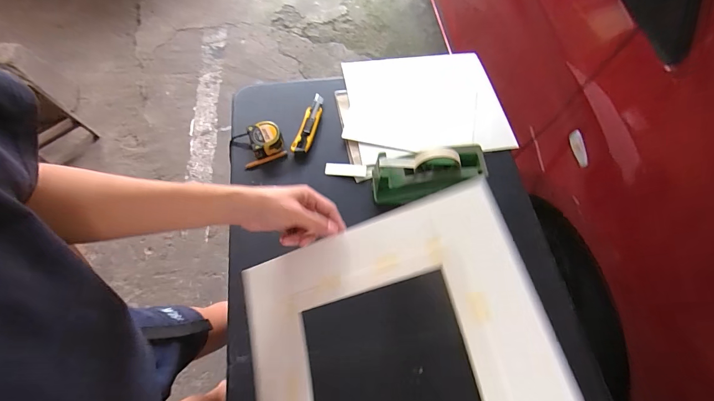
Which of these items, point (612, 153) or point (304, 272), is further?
point (612, 153)

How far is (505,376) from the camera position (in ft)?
1.158

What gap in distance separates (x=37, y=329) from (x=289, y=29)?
2.058 meters

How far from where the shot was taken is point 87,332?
13.32 inches

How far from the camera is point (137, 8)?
2.039 metres

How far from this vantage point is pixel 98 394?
0.342 metres

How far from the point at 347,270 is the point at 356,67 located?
0.581 metres

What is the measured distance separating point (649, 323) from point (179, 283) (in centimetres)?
168.2

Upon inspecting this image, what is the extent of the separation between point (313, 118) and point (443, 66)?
1.209 feet

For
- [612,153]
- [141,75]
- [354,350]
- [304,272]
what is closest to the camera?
[304,272]

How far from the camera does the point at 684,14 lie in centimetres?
78.6

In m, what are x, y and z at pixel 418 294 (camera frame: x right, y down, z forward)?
(0.105, 0.160, 0.592)

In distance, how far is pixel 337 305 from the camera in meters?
0.602

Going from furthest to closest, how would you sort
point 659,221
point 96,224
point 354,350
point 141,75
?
point 141,75 > point 659,221 > point 354,350 > point 96,224

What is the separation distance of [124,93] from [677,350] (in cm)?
249.7

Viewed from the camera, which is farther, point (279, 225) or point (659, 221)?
point (659, 221)

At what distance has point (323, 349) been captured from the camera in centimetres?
57.4

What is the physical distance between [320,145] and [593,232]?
44.83 inches

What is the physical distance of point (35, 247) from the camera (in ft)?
0.941

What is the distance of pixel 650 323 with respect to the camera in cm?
120.7

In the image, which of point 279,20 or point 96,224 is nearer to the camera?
point 96,224

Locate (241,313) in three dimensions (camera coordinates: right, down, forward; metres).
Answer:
(-0.189, 0.185, 0.571)

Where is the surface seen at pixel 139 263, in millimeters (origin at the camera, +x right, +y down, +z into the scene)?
(-831, 243, 1337)
